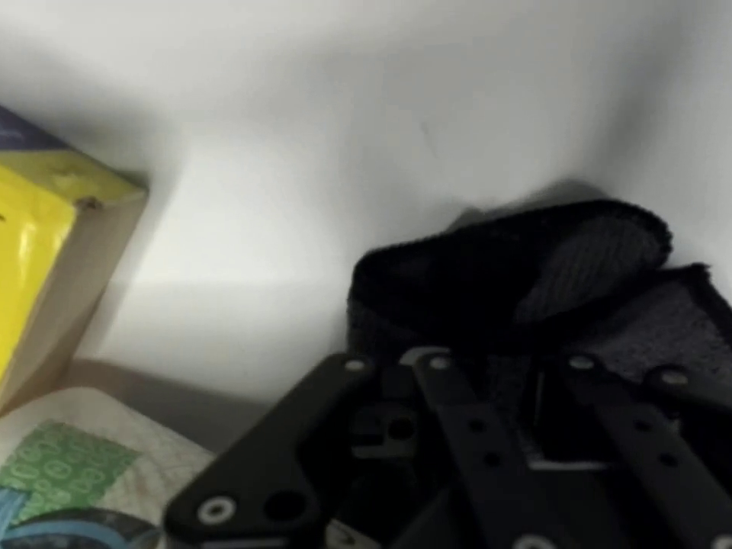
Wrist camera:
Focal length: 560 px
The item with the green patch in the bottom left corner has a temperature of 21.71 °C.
**what's the real distance the dark grey towel near column 592, row 258 to the white table near column 266, row 313**
Straight line: 0.099 meters.

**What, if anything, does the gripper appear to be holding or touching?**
the dark cloth

**Can you tell if the point at column 640, row 139 is more than 0.08 meters away from the camera? Answer yes or no.**
Yes.

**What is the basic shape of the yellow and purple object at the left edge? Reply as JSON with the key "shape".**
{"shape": "box"}

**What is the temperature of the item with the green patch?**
21.71 °C

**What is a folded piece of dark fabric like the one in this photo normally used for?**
wiping or drying things

**The white table near column 266, row 313: less than 0.1 meters from camera? Answer yes or no.**
No.

